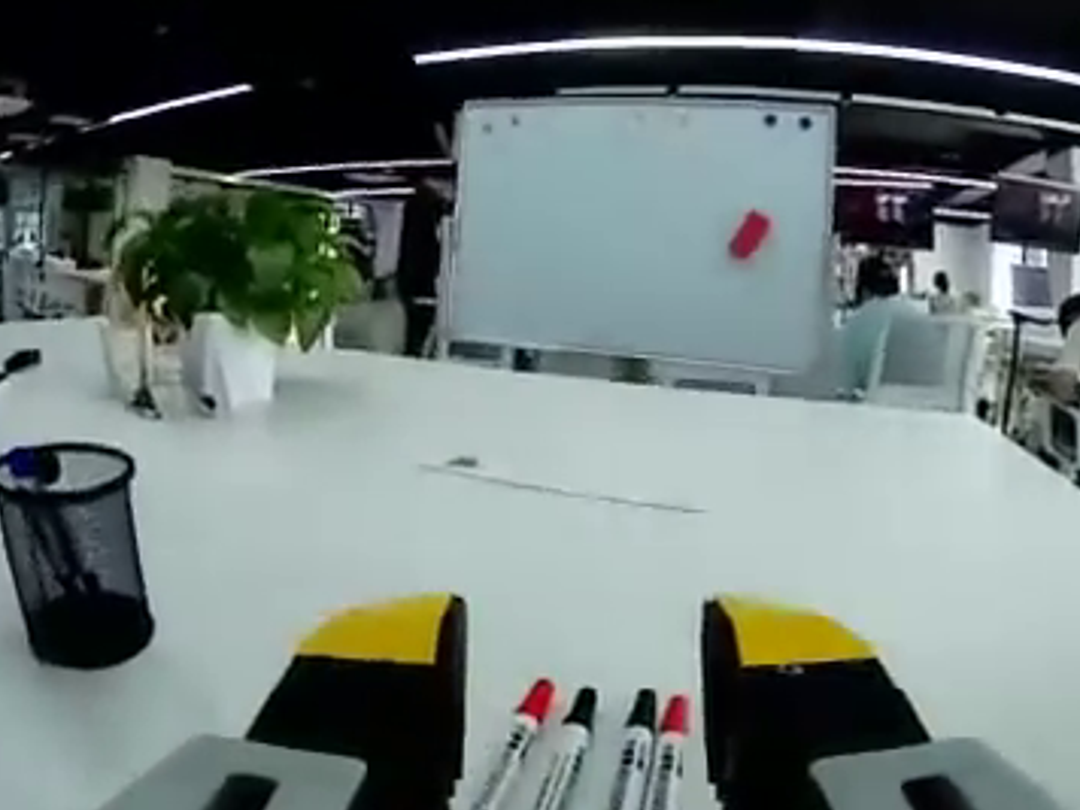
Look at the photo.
Thinking about the pen holder @ (65, 489), would the whiteboard @ (605, 207) need to go farther away from the camera or closer to the camera to end up in the same spot?
Answer: closer
Toward the pen holder @ (65, 489): must the whiteboard @ (605, 207) shift left or right in the frame?
Answer: left
Is the whiteboard @ (605, 207) narrower than 100 cm or not? Write 1 for yes and 0 for no.
Answer: 1
